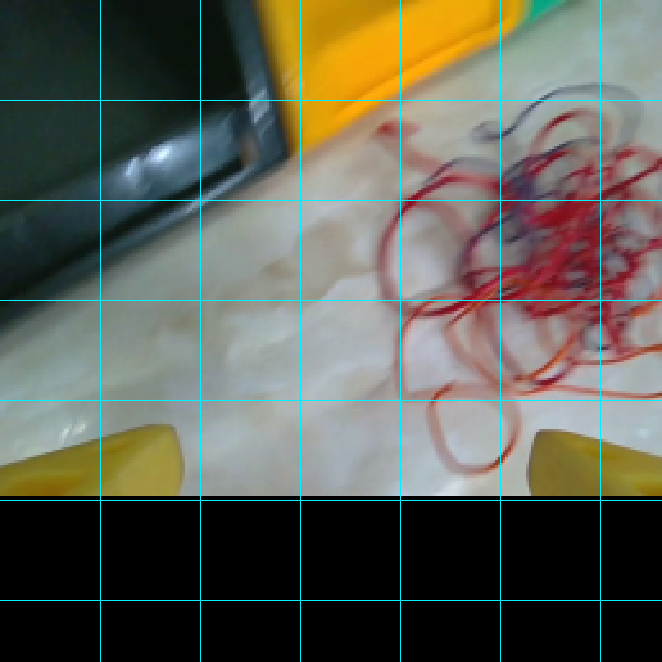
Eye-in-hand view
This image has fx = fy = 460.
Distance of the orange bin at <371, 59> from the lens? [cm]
15.3 cm
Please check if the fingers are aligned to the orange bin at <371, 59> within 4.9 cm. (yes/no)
No
